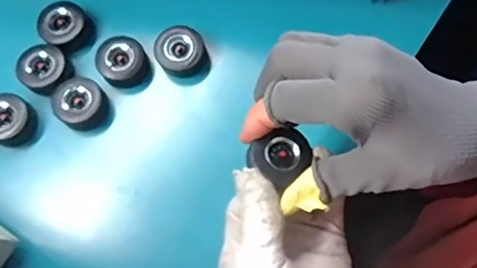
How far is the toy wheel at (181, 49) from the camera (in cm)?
42.3
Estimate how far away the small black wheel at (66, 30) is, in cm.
42.7
